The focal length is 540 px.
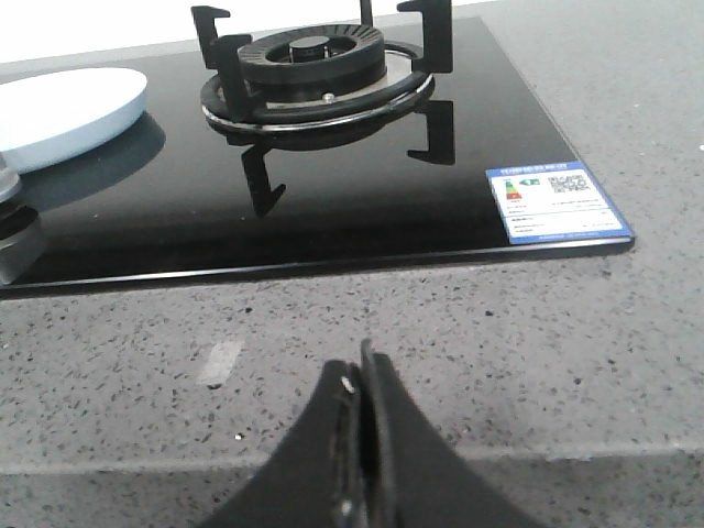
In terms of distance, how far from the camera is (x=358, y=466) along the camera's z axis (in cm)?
9.5

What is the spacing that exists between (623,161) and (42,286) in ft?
0.926

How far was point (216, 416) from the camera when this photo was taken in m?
0.172

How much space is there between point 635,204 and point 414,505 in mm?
221

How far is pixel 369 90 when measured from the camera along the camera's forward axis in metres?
0.375

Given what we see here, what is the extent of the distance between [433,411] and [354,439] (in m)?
0.082

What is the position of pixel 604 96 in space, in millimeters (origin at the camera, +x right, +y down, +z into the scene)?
(164, -100, 351)

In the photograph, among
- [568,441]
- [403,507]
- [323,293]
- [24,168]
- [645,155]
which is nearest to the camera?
[403,507]

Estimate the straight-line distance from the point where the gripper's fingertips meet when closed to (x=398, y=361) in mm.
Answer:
67

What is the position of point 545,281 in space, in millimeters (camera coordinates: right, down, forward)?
(75, 11, 206)

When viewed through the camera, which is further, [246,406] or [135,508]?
[246,406]

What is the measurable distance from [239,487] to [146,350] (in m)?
0.072

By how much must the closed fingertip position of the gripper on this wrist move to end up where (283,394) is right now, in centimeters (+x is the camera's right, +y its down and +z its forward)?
(-2.4, 1.4, 5.9)

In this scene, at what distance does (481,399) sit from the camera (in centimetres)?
16.5

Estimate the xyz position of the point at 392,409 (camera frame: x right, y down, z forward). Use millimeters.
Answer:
(7, 26, 89)

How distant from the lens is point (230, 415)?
0.564 ft

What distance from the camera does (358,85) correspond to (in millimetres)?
376

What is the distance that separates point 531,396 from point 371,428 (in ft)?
0.303

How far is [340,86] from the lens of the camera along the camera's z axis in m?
0.370

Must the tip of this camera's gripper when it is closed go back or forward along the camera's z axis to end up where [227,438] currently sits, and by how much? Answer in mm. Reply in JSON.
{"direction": "forward", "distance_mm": 48}

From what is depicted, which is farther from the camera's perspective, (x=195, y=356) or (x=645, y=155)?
(x=645, y=155)

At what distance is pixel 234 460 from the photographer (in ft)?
0.518

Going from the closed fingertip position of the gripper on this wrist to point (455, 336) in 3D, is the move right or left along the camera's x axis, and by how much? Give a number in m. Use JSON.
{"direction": "right", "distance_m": 0.034}

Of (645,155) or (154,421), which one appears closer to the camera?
(154,421)

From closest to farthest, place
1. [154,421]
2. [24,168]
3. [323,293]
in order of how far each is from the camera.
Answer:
1. [154,421]
2. [323,293]
3. [24,168]

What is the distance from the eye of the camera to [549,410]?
158 mm

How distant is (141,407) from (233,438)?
37 mm
